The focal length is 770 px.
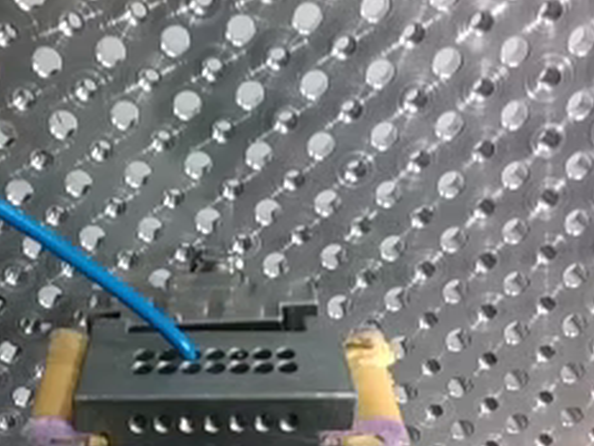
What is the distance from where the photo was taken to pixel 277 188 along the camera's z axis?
25.2 cm

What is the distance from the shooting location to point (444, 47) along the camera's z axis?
240mm

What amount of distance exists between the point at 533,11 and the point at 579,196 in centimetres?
6.4

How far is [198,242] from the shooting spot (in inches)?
10.13

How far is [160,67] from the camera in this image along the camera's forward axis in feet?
0.764

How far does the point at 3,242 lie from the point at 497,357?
180mm

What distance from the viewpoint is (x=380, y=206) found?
259 millimetres

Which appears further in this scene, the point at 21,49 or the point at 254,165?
the point at 254,165

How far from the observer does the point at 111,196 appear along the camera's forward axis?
0.812ft

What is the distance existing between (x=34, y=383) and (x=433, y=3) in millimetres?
187

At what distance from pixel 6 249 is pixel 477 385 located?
17.6 centimetres

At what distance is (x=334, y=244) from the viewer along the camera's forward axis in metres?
0.263

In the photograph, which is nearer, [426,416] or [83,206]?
[83,206]

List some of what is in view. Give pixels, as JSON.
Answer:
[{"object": "grey metal connector", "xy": [213, 383]}]

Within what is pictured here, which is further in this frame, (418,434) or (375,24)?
(418,434)

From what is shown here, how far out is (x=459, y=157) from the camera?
25.5 cm

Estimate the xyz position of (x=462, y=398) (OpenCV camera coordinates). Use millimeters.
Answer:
(61, 65, 293)

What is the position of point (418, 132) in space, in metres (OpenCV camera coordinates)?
(0.038, -0.029, 0.250)
